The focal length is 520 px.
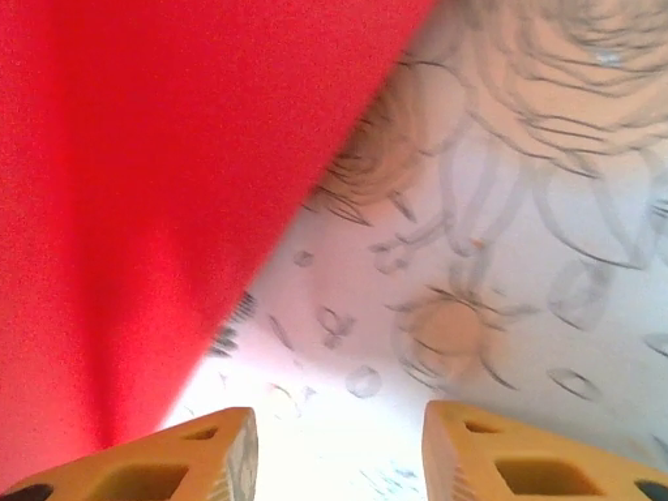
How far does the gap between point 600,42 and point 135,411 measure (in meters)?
0.133

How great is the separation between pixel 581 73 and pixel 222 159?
0.064m

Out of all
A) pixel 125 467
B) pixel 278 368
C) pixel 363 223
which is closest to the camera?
pixel 125 467

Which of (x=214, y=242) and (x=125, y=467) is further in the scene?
(x=214, y=242)

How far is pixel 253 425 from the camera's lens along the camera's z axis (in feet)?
0.305

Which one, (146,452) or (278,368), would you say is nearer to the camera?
(146,452)

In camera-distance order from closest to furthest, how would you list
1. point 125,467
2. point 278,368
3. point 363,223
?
point 125,467 → point 363,223 → point 278,368

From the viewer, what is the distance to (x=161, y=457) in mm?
72

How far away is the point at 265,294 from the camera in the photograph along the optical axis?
0.371 ft

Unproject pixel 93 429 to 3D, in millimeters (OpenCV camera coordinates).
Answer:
(-64, 48, 137)

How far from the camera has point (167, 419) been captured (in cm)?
14.6

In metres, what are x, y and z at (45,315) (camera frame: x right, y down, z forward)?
(-0.070, 0.016, 0.124)

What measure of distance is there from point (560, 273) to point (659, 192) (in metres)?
0.017

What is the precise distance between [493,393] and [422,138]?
0.045m

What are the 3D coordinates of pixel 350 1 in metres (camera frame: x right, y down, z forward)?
(0.003, -0.039, 0.078)

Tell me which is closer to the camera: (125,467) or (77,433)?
(125,467)

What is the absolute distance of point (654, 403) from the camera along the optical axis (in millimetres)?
74

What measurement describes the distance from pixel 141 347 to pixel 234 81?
2.82 inches

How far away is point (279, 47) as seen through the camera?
0.086 m

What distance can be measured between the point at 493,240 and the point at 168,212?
67 mm

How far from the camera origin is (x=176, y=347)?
0.416 ft

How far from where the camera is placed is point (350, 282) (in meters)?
0.099

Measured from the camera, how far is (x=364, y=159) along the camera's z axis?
0.296 feet
